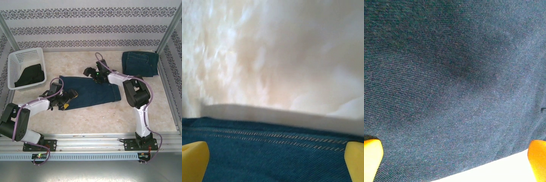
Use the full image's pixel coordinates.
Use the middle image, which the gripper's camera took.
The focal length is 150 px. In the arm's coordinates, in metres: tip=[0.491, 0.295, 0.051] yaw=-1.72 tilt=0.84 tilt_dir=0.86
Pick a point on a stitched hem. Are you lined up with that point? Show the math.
Stitched hem: pixel (270, 135)
Where the gripper would land if lowered straight down: (306, 136)
Gap right in the picture ≈ -0.038 m
Gap up in the picture ≈ -0.006 m
Picture right, in the arm's axes = (cos(yaw), sin(yaw)) = (cos(-1.72), sin(-1.72)) = (-0.149, -0.989)
Picture up, in the arm's axes = (-sin(yaw), cos(yaw)) = (0.989, -0.149)
Move = gap right × picture right + gap up × picture up = -0.038 × (-0.149, -0.989) + (-0.006) × (0.989, -0.149) = (0.000, 0.038) m
Goal = tip + move = (0.491, 0.295) + (0.000, 0.038) = (0.491, 0.333) m
Length of the move = √(0.000² + 0.038²) = 0.038 m
Lined up (within 0.02 m)? 0.038 ≥ 0.02, so no
